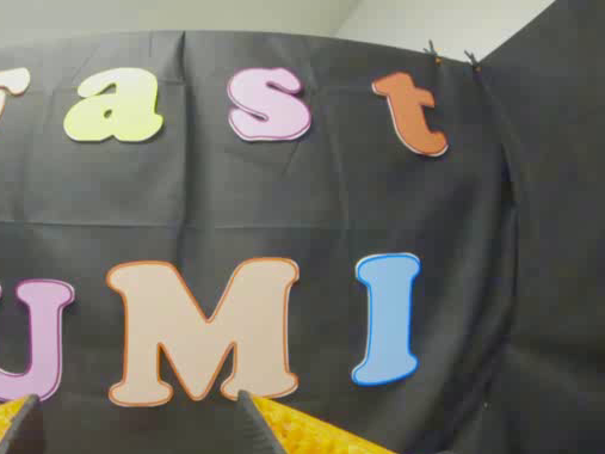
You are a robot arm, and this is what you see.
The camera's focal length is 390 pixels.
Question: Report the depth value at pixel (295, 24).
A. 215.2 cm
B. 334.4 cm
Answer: A

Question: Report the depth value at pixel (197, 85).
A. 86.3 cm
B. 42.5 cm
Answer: A

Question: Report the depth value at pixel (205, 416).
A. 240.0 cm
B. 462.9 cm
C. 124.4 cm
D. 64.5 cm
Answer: D

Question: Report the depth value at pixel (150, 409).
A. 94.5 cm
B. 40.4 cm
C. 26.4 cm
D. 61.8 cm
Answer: D

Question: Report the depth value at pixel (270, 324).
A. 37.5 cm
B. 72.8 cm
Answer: B

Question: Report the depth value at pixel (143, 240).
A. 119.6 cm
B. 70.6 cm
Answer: B

